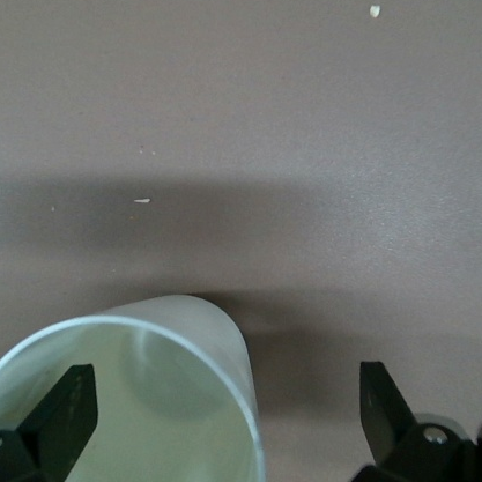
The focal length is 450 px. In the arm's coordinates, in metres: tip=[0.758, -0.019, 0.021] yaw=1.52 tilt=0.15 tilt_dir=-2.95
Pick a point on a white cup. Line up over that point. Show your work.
White cup: pixel (168, 357)
Spot straight below the gripper: (232, 350)
Error right in the image ≈ -0.027 m
Error up in the image ≈ -0.003 m
Image right, in the arm's axes = (cos(yaw), sin(yaw)) = (cos(1.52), sin(1.52)) = (0.051, 0.999)
Image up, in the arm's axes = (-sin(yaw), cos(yaw)) = (-0.999, 0.051)
Move = error right × image right + error up × image up = -0.027 × (0.051, 0.999) + (-0.003) × (-0.999, 0.051) = (0.002, -0.027) m
Goal = tip + move = (0.758, -0.019) + (0.002, -0.027) = (0.760, -0.046) m
Length of the move = √(0.002² + (-0.027)²) = 0.027 m
Lined up before the move (within 0.02 m)? 0.027 ≥ 0.02, so no
